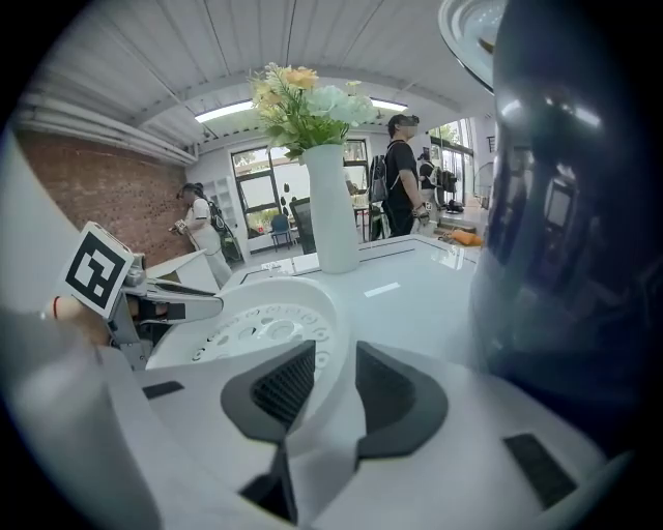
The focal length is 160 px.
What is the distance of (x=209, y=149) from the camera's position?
2411 millimetres

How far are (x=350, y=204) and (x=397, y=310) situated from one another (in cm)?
20.2

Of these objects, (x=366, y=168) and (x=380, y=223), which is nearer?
(x=380, y=223)

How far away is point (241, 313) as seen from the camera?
0.703 ft

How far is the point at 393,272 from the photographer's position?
0.931 feet

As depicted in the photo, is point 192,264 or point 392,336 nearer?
point 392,336

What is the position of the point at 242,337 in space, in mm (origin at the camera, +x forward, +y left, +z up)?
(172, 118, -93)

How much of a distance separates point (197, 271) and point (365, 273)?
1494 millimetres

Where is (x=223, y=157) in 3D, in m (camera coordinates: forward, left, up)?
(2.645, 2.519, 2.423)

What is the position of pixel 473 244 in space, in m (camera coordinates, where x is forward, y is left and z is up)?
(1.580, -1.744, 0.261)

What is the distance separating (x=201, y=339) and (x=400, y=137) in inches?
68.10

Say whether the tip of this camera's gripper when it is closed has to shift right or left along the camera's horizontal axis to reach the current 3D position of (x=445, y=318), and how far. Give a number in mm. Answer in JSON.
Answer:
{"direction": "right", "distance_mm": 141}

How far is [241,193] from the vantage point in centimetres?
324.8

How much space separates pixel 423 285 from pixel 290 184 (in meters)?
4.183

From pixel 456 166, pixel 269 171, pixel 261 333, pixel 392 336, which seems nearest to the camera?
pixel 392 336

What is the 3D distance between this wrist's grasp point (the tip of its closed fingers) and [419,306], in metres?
0.145

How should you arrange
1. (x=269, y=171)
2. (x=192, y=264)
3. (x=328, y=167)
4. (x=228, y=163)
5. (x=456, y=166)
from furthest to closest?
(x=456, y=166)
(x=269, y=171)
(x=228, y=163)
(x=192, y=264)
(x=328, y=167)

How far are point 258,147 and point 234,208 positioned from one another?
161.0 cm

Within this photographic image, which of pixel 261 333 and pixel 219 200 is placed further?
pixel 219 200

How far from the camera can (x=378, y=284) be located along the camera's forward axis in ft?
0.844

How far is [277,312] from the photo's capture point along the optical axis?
20.9 cm

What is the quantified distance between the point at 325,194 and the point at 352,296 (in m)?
0.181

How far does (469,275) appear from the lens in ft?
0.745

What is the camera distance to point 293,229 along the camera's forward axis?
3.555 m

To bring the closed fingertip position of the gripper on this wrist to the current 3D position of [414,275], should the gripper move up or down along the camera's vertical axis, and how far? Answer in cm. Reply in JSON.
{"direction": "up", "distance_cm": 3.4}

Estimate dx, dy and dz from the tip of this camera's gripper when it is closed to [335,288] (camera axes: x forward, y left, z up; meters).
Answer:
(0.158, -0.006, 0.014)

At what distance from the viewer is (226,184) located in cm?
270.2
